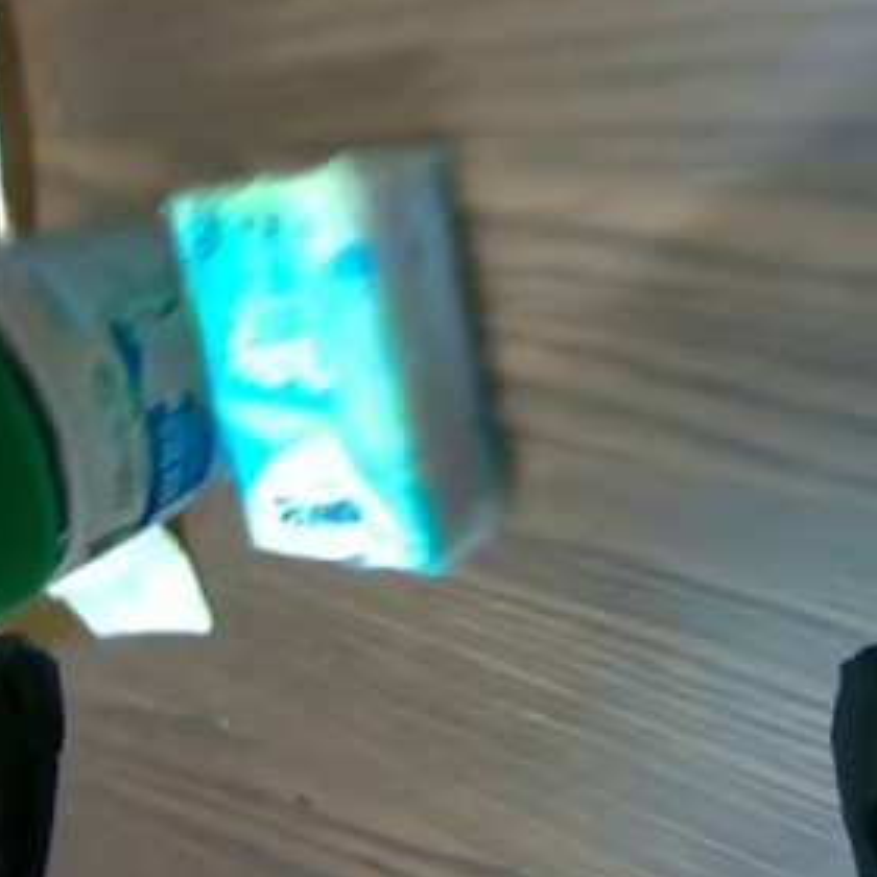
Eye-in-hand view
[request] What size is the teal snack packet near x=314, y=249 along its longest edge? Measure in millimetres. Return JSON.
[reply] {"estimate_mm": 72}
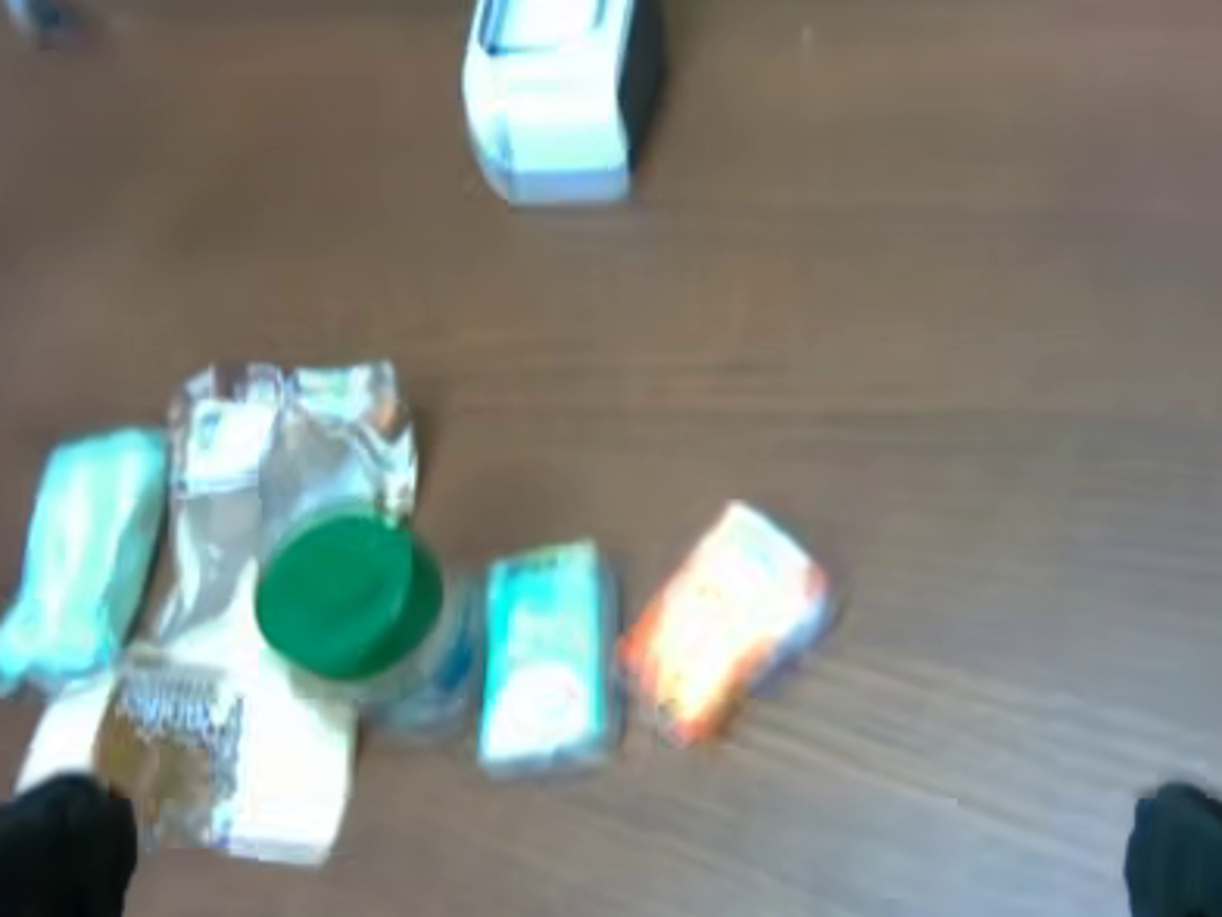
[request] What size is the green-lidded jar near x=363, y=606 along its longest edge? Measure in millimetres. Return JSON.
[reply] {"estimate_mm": 92}
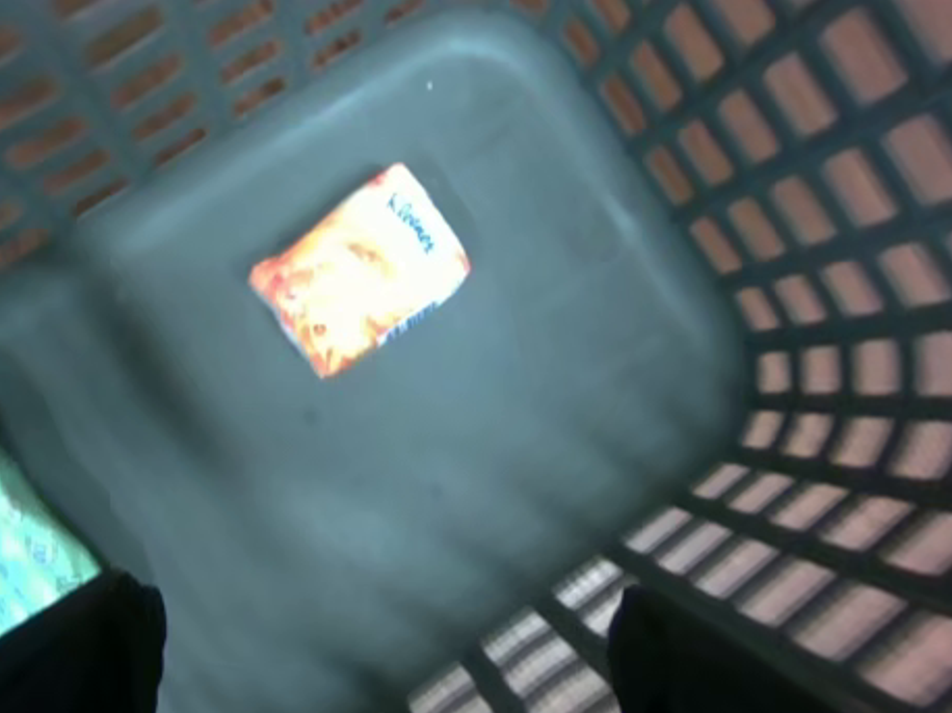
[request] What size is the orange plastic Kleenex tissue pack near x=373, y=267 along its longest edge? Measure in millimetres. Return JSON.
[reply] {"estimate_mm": 75}
